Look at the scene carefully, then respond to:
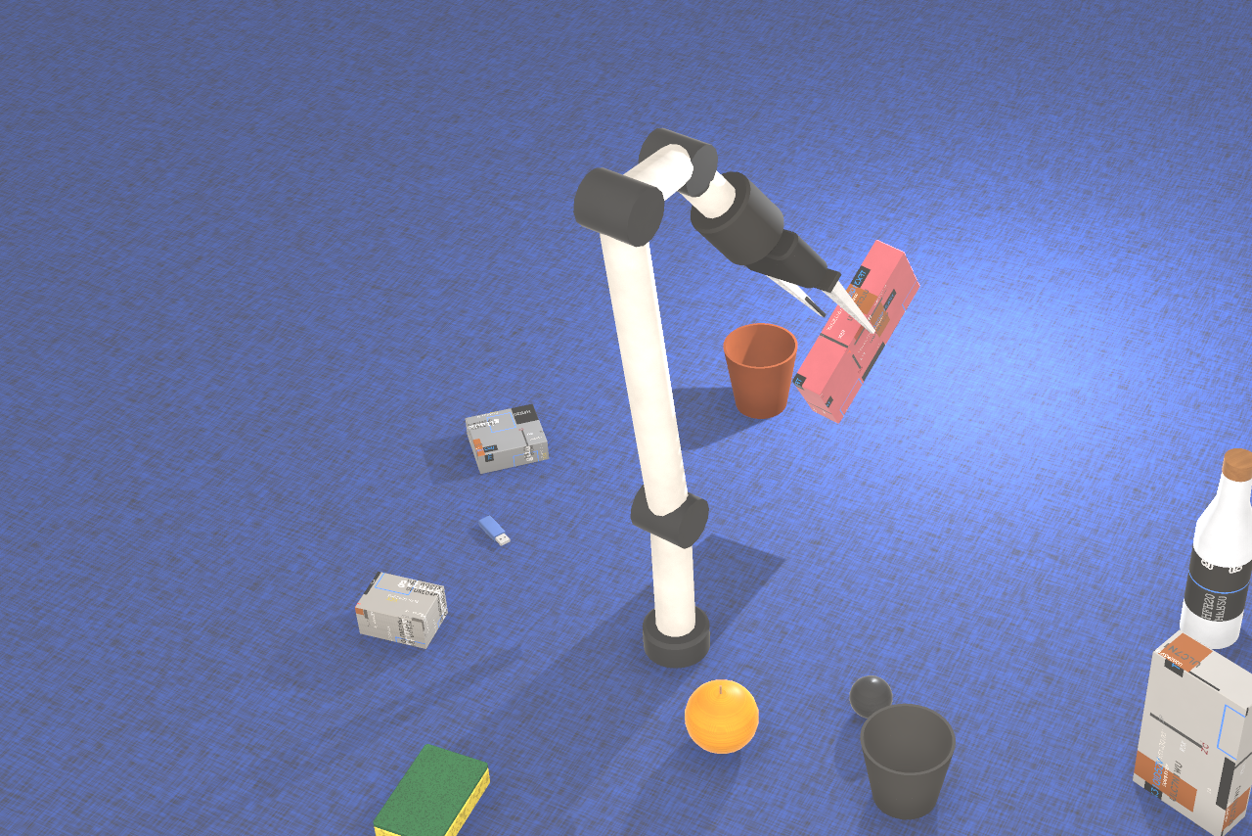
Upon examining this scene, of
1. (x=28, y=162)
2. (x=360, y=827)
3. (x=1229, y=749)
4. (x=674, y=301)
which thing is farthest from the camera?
(x=28, y=162)

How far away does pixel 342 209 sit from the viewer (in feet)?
9.14

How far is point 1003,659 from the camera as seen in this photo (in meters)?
2.07

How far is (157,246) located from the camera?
274.1 cm

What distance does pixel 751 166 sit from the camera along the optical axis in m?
2.81

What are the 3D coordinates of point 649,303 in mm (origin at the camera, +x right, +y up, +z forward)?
(21, 100, 1778)

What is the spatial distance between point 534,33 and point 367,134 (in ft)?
1.19

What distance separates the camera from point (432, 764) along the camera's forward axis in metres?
1.97

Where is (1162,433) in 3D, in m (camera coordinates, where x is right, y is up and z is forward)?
(0.618, -0.017, 2.330)

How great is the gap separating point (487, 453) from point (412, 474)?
0.10 metres

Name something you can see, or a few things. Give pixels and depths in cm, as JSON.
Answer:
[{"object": "plug", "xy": [494, 530], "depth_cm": 225.1}, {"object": "cup", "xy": [907, 751], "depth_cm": 195.0}]

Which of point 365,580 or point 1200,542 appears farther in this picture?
point 365,580

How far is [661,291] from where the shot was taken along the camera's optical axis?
2.60 meters

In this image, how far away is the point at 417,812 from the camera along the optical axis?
1.92 metres

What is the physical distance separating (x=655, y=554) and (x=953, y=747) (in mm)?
348

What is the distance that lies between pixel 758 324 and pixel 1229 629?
654mm

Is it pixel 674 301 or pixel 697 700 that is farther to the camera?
pixel 674 301

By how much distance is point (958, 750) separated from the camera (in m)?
1.98
